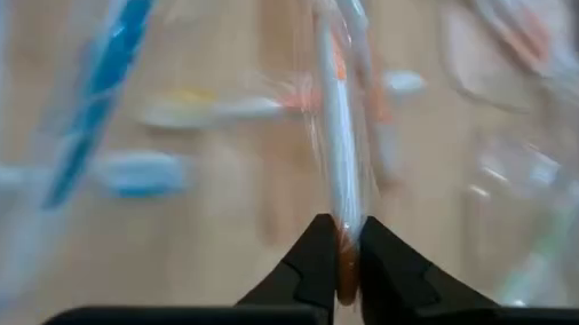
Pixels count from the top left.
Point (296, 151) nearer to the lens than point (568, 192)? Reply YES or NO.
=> YES
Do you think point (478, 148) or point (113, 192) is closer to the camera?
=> point (113, 192)
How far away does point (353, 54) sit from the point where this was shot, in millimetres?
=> approx. 223 mm
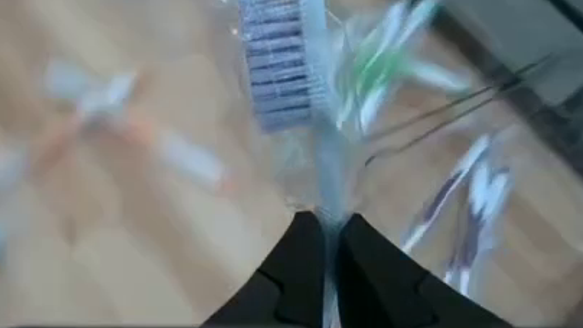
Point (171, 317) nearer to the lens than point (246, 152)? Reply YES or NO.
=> YES
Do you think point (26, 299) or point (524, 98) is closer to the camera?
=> point (26, 299)
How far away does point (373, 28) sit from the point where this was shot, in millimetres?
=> approx. 448 mm
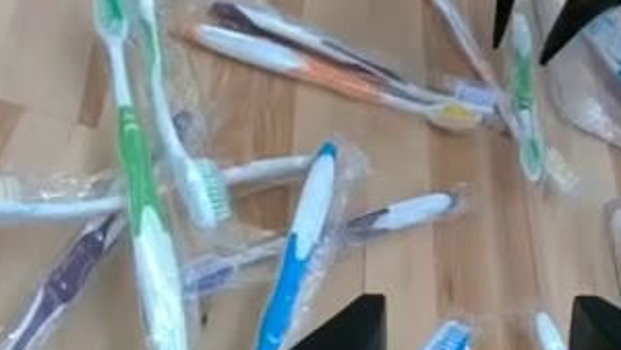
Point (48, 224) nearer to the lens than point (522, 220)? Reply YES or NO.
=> YES
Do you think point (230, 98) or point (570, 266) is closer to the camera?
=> point (230, 98)
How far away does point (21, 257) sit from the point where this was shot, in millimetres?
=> approx. 262 mm
